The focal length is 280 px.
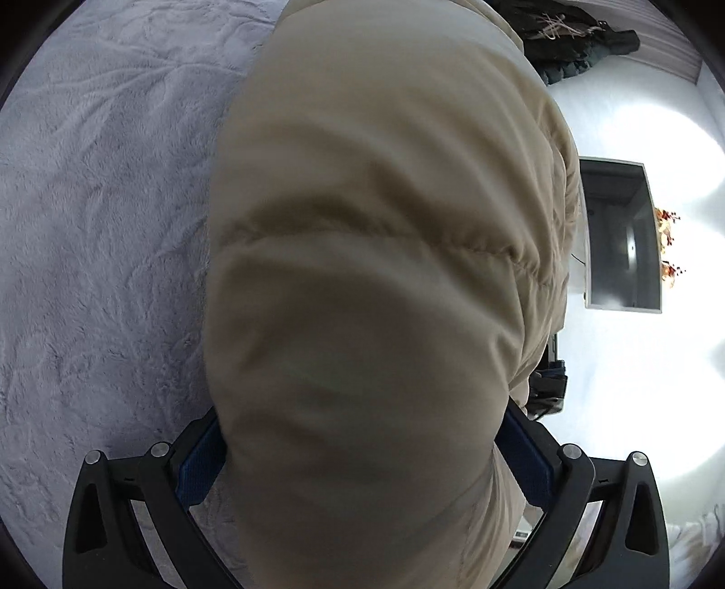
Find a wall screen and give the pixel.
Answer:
(621, 236)

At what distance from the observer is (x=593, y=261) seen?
97.5cm

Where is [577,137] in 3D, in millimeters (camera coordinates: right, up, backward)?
(1159, 906, -975)

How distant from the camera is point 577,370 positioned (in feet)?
3.513

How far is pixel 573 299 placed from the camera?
42.94 inches

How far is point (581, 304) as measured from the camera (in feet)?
3.506

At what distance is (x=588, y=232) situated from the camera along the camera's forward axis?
3.223 ft

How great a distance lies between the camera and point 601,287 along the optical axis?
0.965m

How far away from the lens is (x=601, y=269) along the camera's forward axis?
0.958 m

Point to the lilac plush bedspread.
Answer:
(99, 226)

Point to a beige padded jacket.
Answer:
[372,253]

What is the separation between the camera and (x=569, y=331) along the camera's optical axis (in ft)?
3.627
